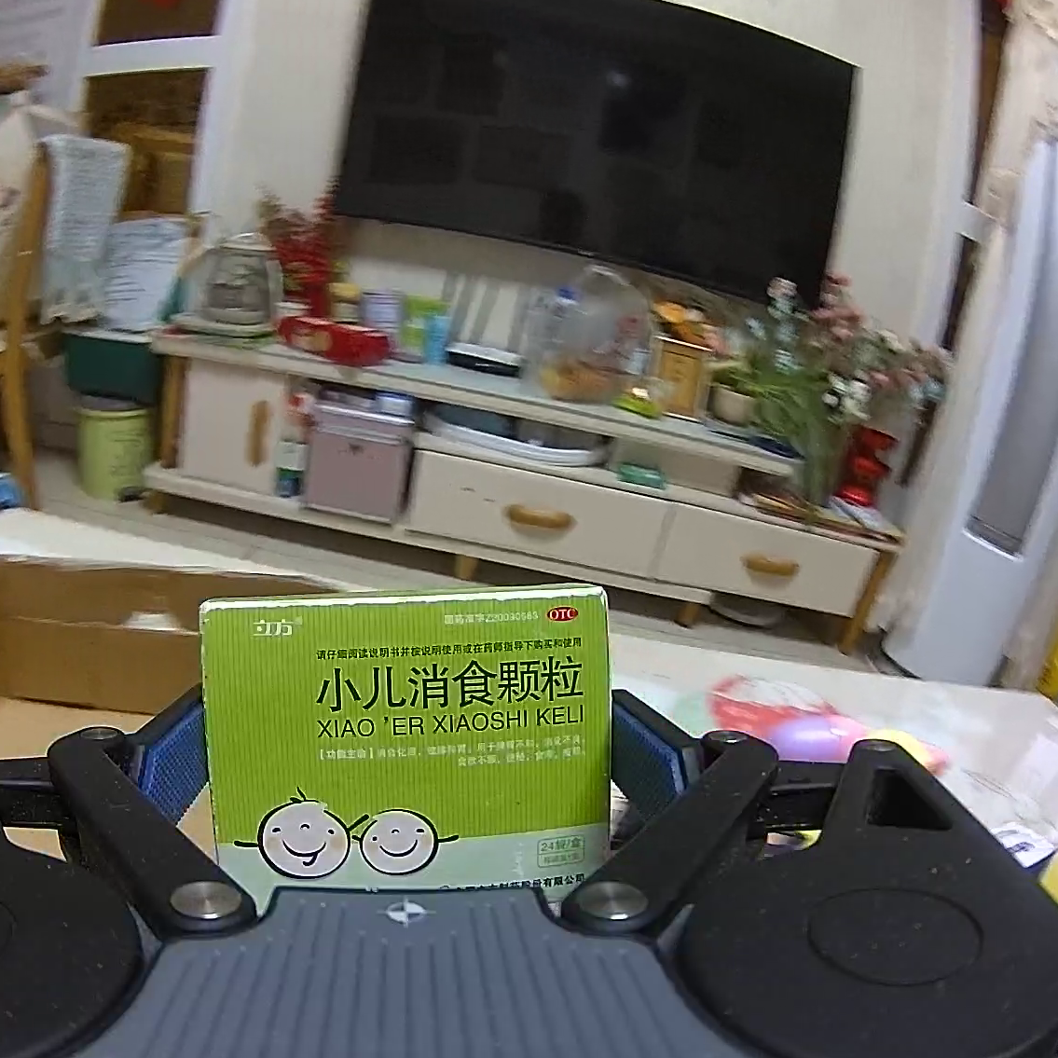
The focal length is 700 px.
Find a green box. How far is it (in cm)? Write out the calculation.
Pixel: (405, 742)
Edge pixels: (207, 756), (610, 739)
Size in pixels = √((610 - 207)² + (756 - 739)²) = 403 px
Actual size ≈ 7.1 cm
Distance = focal length × actual size / size in pixels = 700 × 7.1 / 403 = 12.3 cm
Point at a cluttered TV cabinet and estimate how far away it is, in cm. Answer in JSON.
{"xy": [546, 488], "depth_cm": 132.0}
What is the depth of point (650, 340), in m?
1.352
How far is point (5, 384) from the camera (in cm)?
125.1
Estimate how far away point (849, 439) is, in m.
1.388
